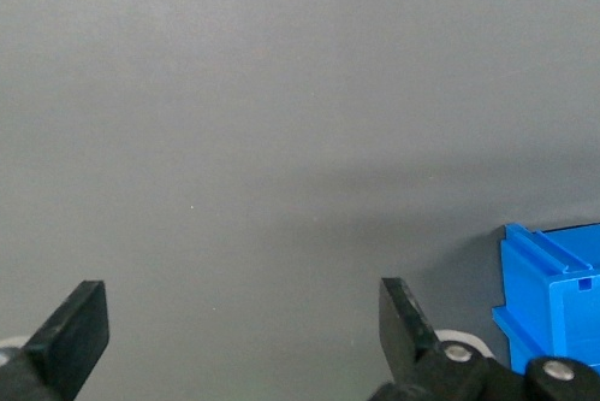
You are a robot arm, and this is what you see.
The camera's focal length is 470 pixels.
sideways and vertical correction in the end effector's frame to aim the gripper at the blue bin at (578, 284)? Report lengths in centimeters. Right: 31.7 centimeters, down: 11.5 centimeters
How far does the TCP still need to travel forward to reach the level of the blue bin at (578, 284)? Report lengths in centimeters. 29.3 centimeters
